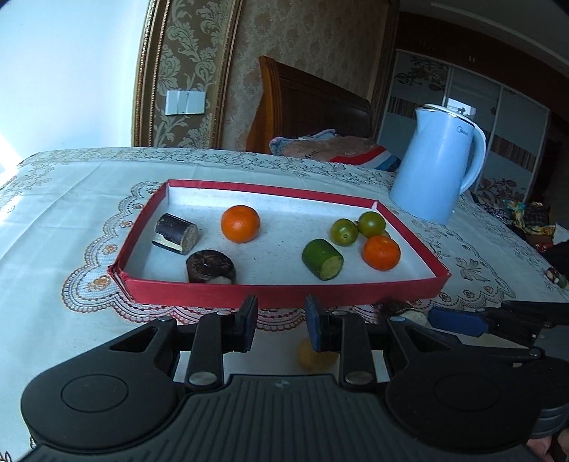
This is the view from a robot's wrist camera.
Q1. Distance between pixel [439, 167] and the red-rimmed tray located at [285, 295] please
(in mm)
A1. 428 millimetres

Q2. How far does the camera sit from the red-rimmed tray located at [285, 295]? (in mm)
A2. 203 millimetres

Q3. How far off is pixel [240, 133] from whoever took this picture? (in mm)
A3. 1224 millimetres

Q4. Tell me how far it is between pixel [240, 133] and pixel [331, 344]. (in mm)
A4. 1269 millimetres

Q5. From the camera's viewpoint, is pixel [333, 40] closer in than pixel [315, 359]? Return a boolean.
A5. false

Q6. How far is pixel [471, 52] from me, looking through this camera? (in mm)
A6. 2136 millimetres

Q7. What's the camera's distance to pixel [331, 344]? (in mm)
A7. 98 millimetres

